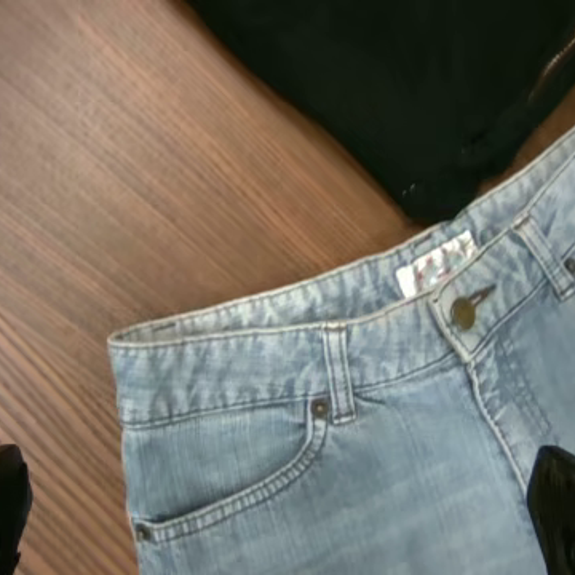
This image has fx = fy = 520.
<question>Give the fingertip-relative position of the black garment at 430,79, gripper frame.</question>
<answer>right: 7.0 centimetres / up: 5.4 centimetres / forward: 19.1 centimetres</answer>
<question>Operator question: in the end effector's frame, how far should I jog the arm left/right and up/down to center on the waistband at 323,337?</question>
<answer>right: 2.2 centimetres / down: 7.1 centimetres</answer>
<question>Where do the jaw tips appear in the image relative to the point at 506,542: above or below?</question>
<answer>above</answer>
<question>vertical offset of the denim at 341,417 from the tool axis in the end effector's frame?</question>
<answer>down: 11.2 centimetres</answer>
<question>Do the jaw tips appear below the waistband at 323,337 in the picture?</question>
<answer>yes</answer>
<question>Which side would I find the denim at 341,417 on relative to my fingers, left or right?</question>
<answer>right</answer>
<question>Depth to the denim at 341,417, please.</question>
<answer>about 27.8 centimetres</answer>
